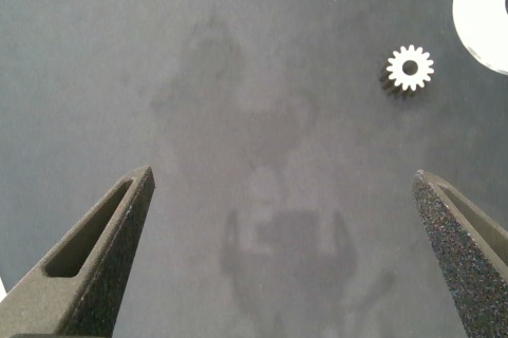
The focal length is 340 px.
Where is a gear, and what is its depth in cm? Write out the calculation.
Pixel: (406, 74)
Opposite edges: (384, 69), (432, 69)
Size in pixels = 432 - 384 = 48 px
True size ~ 4.3 cm
Distance = focal length * true size / size in pixels = 340 * 4.3 / 48 = 30.5 cm
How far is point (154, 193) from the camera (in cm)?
35.6
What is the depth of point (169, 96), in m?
0.357
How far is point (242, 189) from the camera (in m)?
0.350
